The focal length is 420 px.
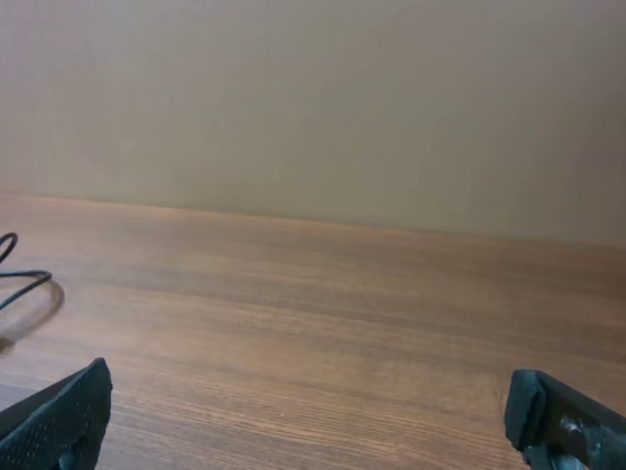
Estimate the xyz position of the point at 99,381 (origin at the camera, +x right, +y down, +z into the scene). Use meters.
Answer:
(-0.046, 0.032, 0.091)

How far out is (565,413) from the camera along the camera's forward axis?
7.7 cm

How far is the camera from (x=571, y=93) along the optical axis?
1.685 ft

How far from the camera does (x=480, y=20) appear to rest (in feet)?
1.64

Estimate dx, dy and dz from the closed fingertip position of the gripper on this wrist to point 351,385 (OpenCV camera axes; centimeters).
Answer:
(3.1, 8.8, 24.9)

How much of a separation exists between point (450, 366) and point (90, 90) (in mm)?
628

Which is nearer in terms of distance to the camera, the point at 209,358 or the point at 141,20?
the point at 209,358

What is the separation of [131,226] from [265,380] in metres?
0.38

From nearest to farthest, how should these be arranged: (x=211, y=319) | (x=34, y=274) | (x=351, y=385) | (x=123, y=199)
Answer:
1. (x=351, y=385)
2. (x=211, y=319)
3. (x=34, y=274)
4. (x=123, y=199)

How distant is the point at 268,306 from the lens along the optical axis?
445 millimetres

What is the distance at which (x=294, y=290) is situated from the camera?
0.47m

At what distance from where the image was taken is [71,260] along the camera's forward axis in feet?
1.74

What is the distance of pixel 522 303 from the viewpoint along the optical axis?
45.1 centimetres

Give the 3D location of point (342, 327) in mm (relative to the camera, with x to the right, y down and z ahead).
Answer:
(29, 90, 414)

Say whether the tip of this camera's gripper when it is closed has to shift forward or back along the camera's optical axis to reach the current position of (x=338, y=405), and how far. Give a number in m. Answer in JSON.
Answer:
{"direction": "forward", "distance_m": 0.231}

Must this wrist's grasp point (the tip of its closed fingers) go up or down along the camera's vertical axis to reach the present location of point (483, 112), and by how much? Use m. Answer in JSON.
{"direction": "up", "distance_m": 0.192}

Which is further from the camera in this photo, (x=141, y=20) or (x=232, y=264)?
(x=141, y=20)

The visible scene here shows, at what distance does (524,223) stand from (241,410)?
469 mm

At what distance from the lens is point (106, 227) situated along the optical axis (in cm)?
61.6

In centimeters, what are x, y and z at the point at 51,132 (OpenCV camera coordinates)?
(-42.3, -16.6, 68.1)

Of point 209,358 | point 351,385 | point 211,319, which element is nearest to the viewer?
point 351,385

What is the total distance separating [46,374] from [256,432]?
7.52 inches

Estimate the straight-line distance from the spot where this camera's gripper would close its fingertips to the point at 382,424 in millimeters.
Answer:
245

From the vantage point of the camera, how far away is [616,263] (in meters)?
0.53

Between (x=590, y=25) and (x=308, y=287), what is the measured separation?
44.3 cm

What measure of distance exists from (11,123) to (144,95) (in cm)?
25.4

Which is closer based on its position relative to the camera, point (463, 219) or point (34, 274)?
point (34, 274)
